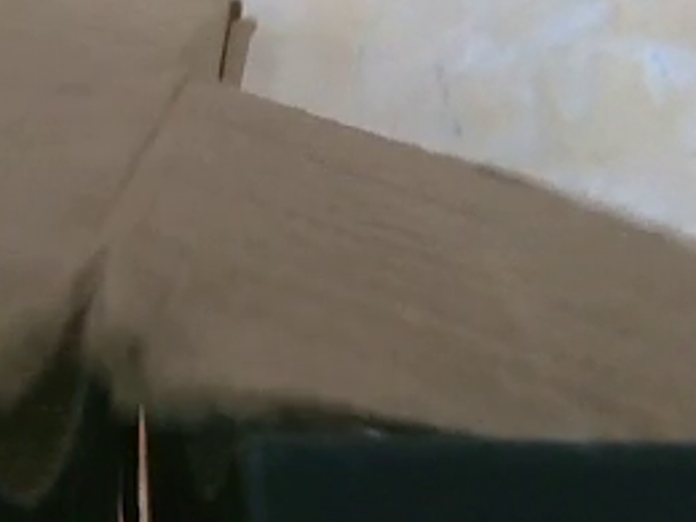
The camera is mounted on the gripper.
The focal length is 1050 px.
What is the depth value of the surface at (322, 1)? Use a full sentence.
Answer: The surface at (322, 1) has a depth from the camera of 12.8 inches.
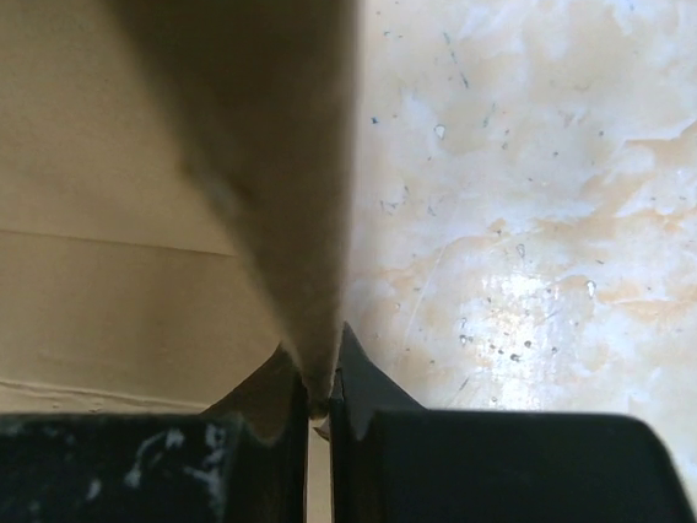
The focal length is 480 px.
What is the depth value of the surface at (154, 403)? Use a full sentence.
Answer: The surface at (154, 403) has a depth from the camera of 7.7 inches.
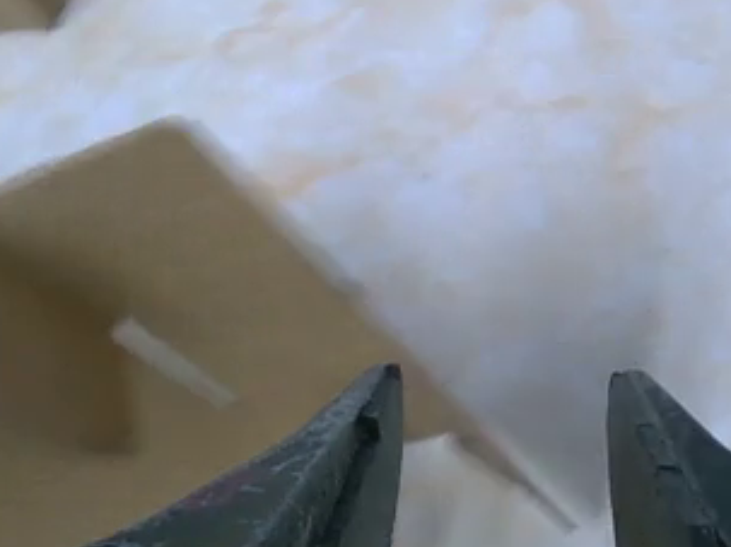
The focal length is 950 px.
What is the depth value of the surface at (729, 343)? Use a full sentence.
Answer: The surface at (729, 343) has a depth from the camera of 12.7 inches.
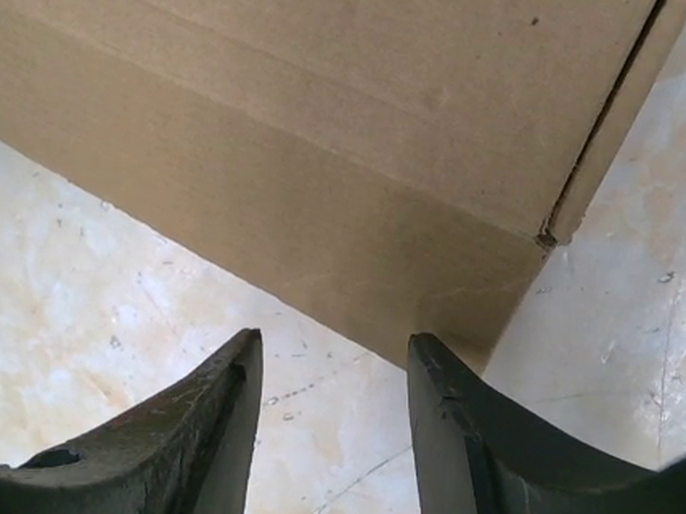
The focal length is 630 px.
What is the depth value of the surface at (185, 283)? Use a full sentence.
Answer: The surface at (185, 283) has a depth from the camera of 8.8 inches.
